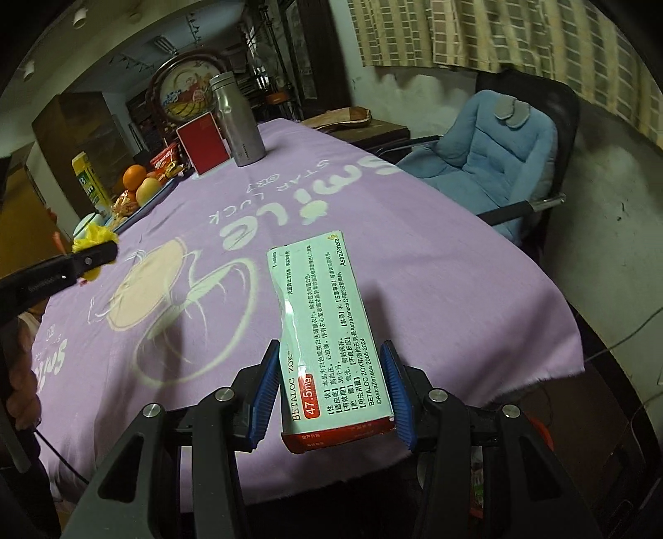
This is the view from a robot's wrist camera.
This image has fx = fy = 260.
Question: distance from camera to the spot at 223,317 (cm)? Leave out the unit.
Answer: 20.3

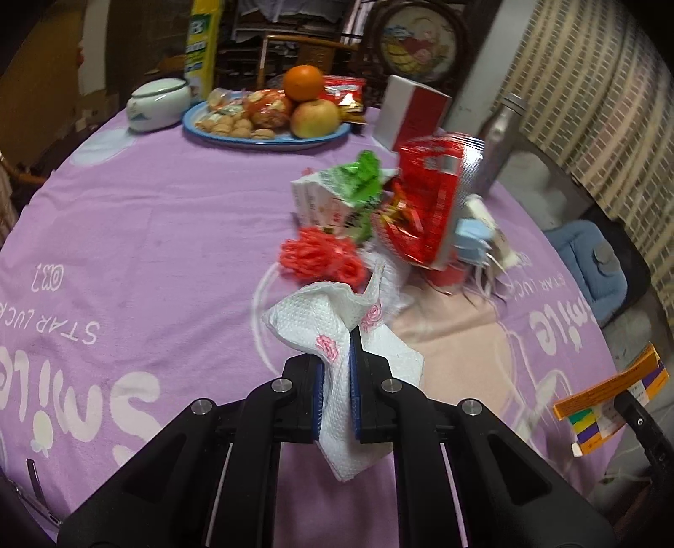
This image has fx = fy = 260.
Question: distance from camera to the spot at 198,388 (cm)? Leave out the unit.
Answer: 14.0

